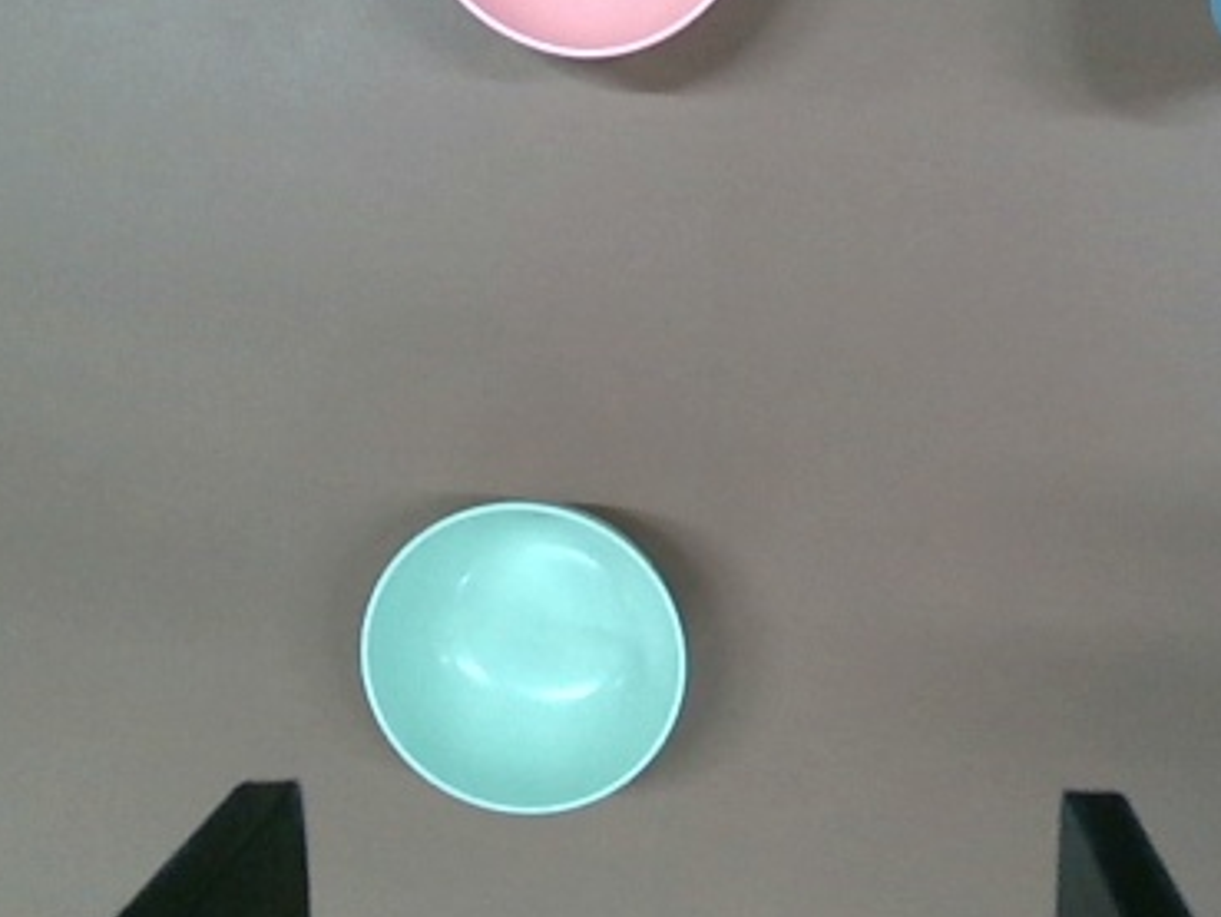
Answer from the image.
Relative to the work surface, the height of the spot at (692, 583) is 0 mm.
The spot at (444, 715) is 27 mm above the work surface.
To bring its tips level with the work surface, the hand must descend 404 mm.
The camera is 557 mm above the work surface.
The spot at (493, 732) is 20 mm above the work surface.
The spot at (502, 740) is 22 mm above the work surface.
